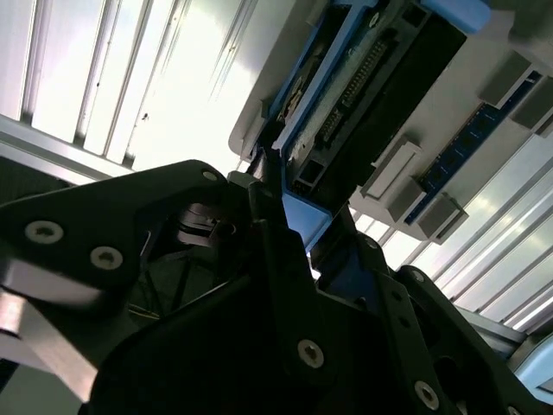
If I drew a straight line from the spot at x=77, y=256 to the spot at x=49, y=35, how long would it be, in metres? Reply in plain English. Going straight from the spot at x=77, y=256 to the spot at x=49, y=35 covers 0.245 m.
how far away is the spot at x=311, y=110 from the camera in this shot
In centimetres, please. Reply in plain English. Along the camera's viewing axis, the spot at x=311, y=110 is 13.4 cm out.
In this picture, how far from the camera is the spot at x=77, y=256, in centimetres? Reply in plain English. Relative to the camera, the spot at x=77, y=256 sits at a depth of 6.3 cm.
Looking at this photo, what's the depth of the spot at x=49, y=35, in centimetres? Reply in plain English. Looking through the camera, the spot at x=49, y=35 is about 23.4 cm away.
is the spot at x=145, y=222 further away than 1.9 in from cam Yes.
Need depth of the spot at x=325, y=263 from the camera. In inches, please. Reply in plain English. Measured from the camera, the spot at x=325, y=263 is 5.2 in away.
